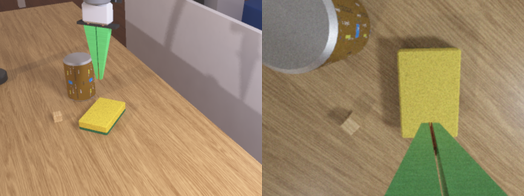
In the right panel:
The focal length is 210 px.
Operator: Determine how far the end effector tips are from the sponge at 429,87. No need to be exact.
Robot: 0.08m.
